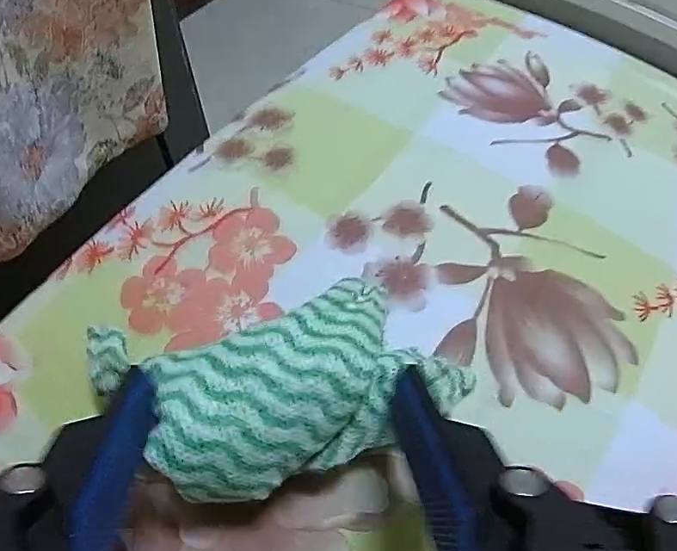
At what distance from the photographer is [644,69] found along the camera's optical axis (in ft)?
0.763

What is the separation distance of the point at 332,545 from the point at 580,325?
9.8cm

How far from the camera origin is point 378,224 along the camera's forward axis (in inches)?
7.07

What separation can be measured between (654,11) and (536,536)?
1.495m

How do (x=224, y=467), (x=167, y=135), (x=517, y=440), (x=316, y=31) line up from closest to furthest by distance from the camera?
(x=224, y=467) → (x=517, y=440) → (x=167, y=135) → (x=316, y=31)

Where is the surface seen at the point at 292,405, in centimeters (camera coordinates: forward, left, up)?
(11.2, 1.0, -2.8)

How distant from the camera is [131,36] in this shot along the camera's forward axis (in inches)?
16.68

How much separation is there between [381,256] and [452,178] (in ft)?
0.147

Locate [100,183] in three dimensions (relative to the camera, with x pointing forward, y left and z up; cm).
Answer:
(50.3, 24.5, 9.4)

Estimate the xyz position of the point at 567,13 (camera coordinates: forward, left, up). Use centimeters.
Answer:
(126.9, -66.9, 71.8)

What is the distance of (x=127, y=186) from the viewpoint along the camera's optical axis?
547 mm

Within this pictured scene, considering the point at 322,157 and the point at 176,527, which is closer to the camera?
the point at 176,527

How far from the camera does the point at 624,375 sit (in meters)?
0.145

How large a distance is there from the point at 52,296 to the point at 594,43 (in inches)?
11.22

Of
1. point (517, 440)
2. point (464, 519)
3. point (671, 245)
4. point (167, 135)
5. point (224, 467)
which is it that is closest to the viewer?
point (464, 519)

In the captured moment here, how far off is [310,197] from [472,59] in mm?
116

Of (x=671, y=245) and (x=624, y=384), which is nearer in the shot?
(x=624, y=384)

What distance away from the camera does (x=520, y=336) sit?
0.154 metres

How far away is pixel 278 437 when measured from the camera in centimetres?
11.1

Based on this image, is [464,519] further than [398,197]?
No

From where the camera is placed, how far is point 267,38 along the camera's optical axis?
133.6cm

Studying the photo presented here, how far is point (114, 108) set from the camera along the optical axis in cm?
44.8

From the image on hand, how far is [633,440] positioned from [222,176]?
0.168 meters
